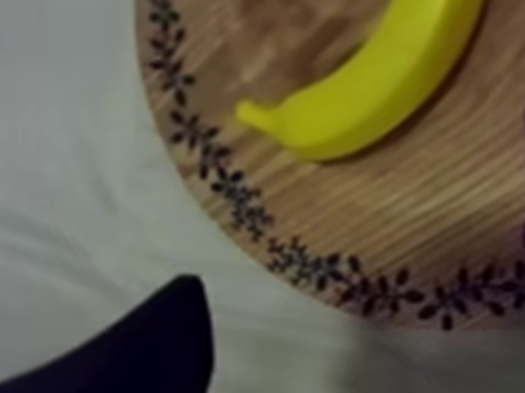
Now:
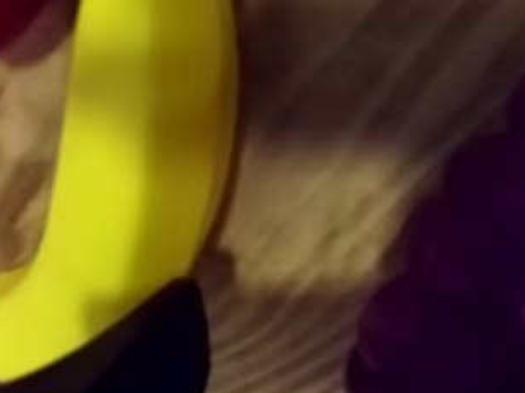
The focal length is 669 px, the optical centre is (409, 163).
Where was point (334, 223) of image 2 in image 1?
out of view
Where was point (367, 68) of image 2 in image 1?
out of view
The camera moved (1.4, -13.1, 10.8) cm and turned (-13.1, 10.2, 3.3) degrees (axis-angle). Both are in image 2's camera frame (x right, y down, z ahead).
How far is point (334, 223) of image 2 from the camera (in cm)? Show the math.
In image 1: out of view, so can't triangulate
Depth ≈ 15.8 cm
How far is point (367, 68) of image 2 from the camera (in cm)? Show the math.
In image 1: out of view, so can't triangulate
Depth ≈ 14.5 cm
